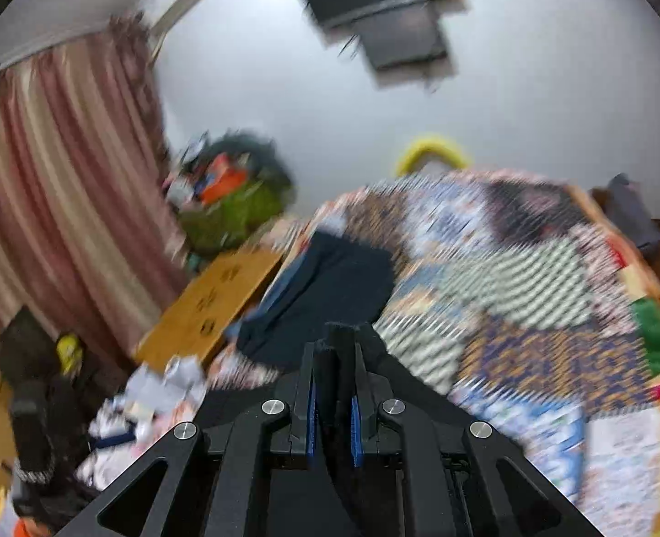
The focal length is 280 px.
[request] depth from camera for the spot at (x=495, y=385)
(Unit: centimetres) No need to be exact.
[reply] The camera is 27 centimetres from the spot at (x=495, y=385).
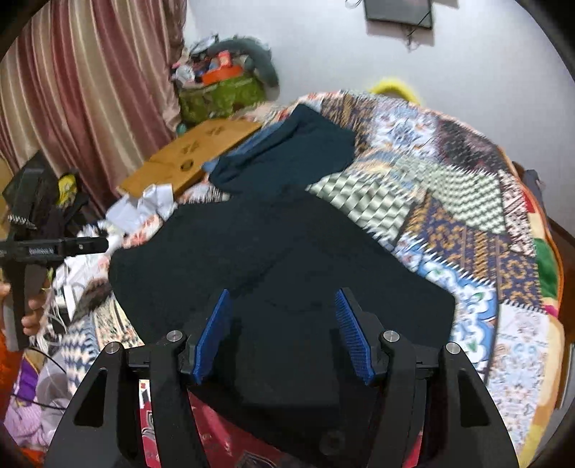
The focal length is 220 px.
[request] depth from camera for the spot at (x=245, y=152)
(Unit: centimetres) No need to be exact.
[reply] The camera is 47 centimetres from the spot at (x=245, y=152).
